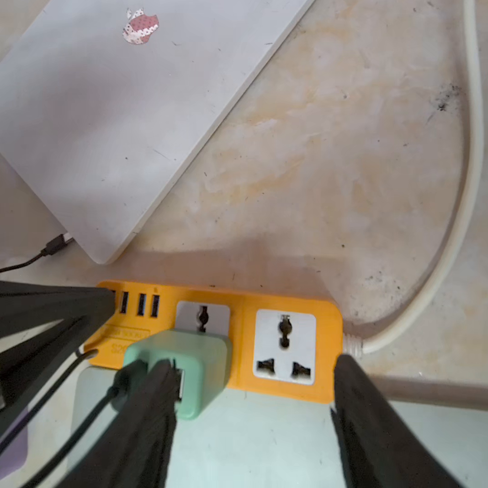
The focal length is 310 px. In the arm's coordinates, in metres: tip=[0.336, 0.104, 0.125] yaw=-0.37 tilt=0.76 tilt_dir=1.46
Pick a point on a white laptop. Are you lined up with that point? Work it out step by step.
White laptop: at (141, 105)
Where the gripper would land if lowered straight down: (286, 348)
Offset right in the image ≈ -0.112 m
Offset up in the image ≈ 0.161 m
Image right, in the arm's axes = (cos(yaw), sin(yaw)) = (cos(-0.37), sin(-0.37)) = (0.932, -0.362)
Image up, in the arm's axes = (-sin(yaw), cos(yaw)) = (0.362, 0.932)
Move = offset right · image right + offset up · image up = -0.112 · (0.932, -0.362) + 0.161 · (0.362, 0.932) = (-0.046, 0.191) m
Goal = tip + move = (0.336, 0.104) + (-0.046, 0.191) = (0.290, 0.295) m
Length of the move = √((-0.046)² + 0.191²) = 0.196 m
Lined up (within 0.02 m)? 0.196 ≥ 0.02, so no
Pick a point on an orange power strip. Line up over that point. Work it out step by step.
Orange power strip: at (241, 319)
Where the gripper would land if lowered straight down: (286, 348)
Offset right in the image ≈ -0.026 m
Offset up in the image ≈ 0.014 m
Image right, in the arm's axes = (cos(yaw), sin(yaw)) = (cos(-0.37), sin(-0.37)) = (0.932, -0.362)
Image up, in the arm's axes = (-sin(yaw), cos(yaw)) = (0.362, 0.932)
Move = offset right · image right + offset up · image up = -0.026 · (0.932, -0.362) + 0.014 · (0.362, 0.932) = (-0.019, 0.022) m
Goal = tip + move = (0.336, 0.104) + (-0.019, 0.022) = (0.317, 0.126) m
Length of the move = √((-0.019)² + 0.022²) = 0.029 m
Lined up to begin with (within 0.02 m)? 0.029 ≥ 0.02, so no
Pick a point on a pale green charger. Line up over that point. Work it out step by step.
Pale green charger: at (188, 352)
Where the gripper would land if lowered straight down: (286, 348)
Offset right in the image ≈ -0.038 m
Offset up in the image ≈ 0.002 m
Image right, in the arm's axes = (cos(yaw), sin(yaw)) = (cos(-0.37), sin(-0.37)) = (0.932, -0.362)
Image up, in the arm's axes = (-sin(yaw), cos(yaw)) = (0.362, 0.932)
Move = offset right · image right + offset up · image up = -0.038 · (0.932, -0.362) + 0.002 · (0.362, 0.932) = (-0.035, 0.016) m
Goal = tip + move = (0.336, 0.104) + (-0.035, 0.016) = (0.301, 0.120) m
Length of the move = √((-0.035)² + 0.016²) = 0.038 m
Lined up to begin with (within 0.02 m)? 0.038 ≥ 0.02, so no
